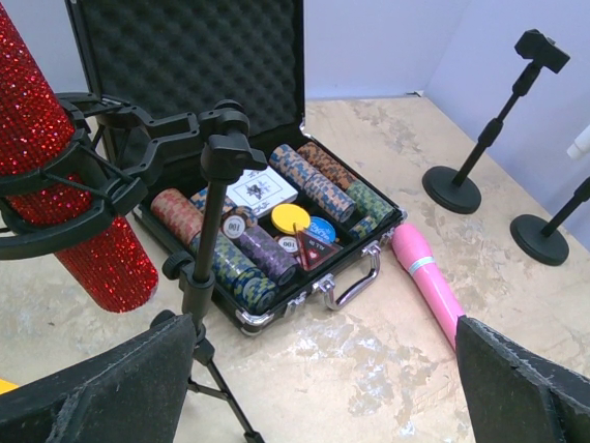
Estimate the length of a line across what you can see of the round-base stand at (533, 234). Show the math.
Physical span ≈ 10.8 cm
Edges: (514, 218), (564, 261)
Span in pixels = √((564 − 514)² + (261 − 218)²) = 66 px
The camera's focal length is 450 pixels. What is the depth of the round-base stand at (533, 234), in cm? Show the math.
Depth = focal length × physical span ÷ span in pixels = 450 × 10.8 ÷ 66 = 73.6 cm
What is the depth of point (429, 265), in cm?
57.9
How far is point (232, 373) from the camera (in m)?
0.430
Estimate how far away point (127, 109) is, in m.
0.212
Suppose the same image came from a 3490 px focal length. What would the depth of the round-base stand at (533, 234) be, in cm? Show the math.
Depth = focal length × physical span ÷ span in pixels = 3490 × 10.8 ÷ 66 = 571.1 cm
